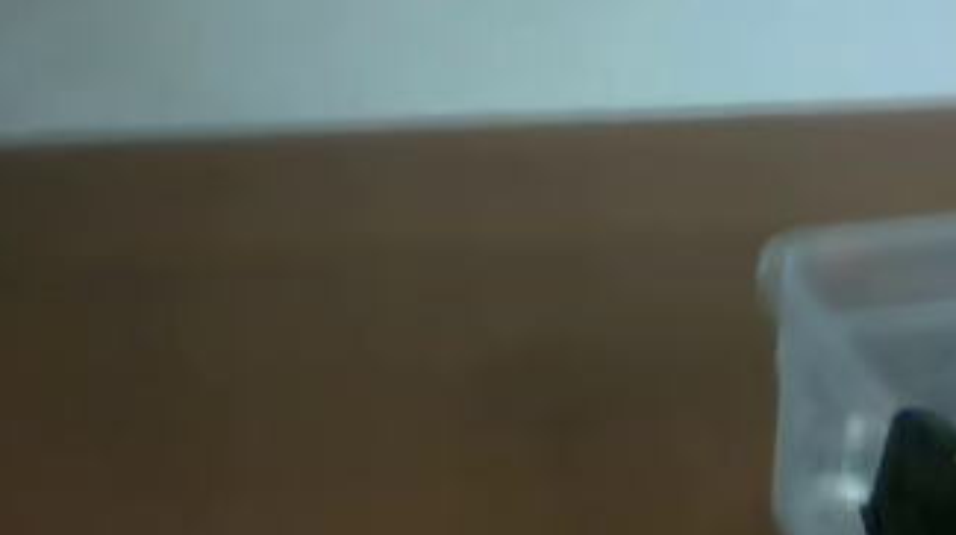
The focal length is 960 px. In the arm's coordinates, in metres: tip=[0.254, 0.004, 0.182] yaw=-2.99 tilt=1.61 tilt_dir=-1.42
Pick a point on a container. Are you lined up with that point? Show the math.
Container: pixel (936, 313)
Where the gripper would land if lowered straight down: below the picture
Gap right in the picture ≈ 0.167 m
Gap up in the picture ≈ 0.191 m
Picture right, in the arm's axes = (cos(yaw), sin(yaw)) = (cos(-2.99), sin(-2.99)) = (-0.989, -0.151)
Picture up, in the arm's axes = (-sin(yaw), cos(yaw)) = (0.151, -0.989)
Move = gap right × picture right + gap up × picture up = 0.167 × (-0.989, -0.151) + 0.191 × (0.151, -0.989) = (-0.136, -0.214) m
Target = tip + move = (0.254, 0.004) + (-0.136, -0.214) = (0.118, -0.210) m
Distance to move = √((-0.136)² + (-0.214)²) = 0.254 m
Lined up (within 0.02 m)? 0.254 ≥ 0.02, so no
